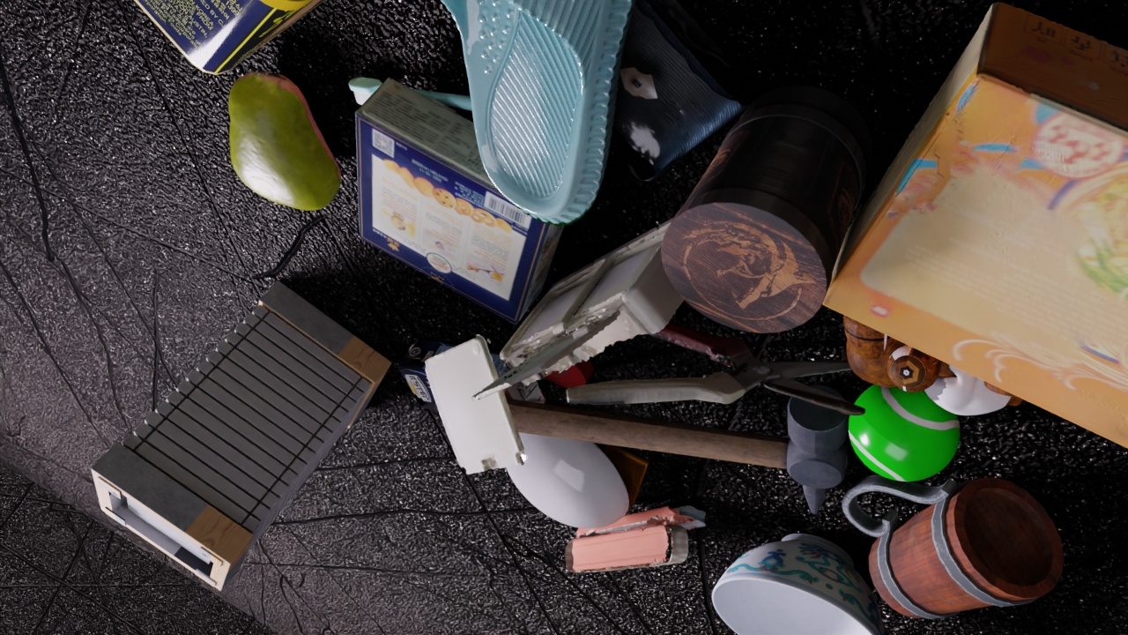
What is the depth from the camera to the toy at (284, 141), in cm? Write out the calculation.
Edges: (245, 74), (312, 211)
Real span across the line of sight ≈ 11.6 cm
Span in pixels = √((312 − 245)² + (211 − 74)²) = 153 px
Focal length ≈ 810 px
Distance from the camera = focal length × real span ÷ span in pixels = 810 × 11.6 ÷ 153 = 61.4 cm
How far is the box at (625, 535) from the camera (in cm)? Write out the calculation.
Edges: (570, 540), (703, 526)
Real span across the line of sight ≈ 13.3 cm
Span in pixels = √((703 − 570)² + (540 − 526)²) = 134 px
Distance from the camera = focal length × real span ÷ span in pixels = 810 × 13.3 ÷ 134 = 80.4 cm
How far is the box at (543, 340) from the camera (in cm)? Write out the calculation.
Edges: (445, 433), (678, 294)
Real span across the line of sight ≈ 17.0 cm
Span in pixels = √((678 − 445)² + (433 − 294)²) = 271 px
Distance from the camera = focal length × real span ÷ span in pixels = 810 × 17.0 ÷ 271 = 50.8 cm
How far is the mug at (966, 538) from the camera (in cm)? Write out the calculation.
Edges: (848, 520), (1055, 526)
Real span across the line of sight ≈ 14.7 cm
Span in pixels = √((1055 − 848)² + (526 − 520)²) = 207 px
Distance from the camera = focal length × real span ÷ span in pixels = 810 × 14.7 ÷ 207 = 57.5 cm
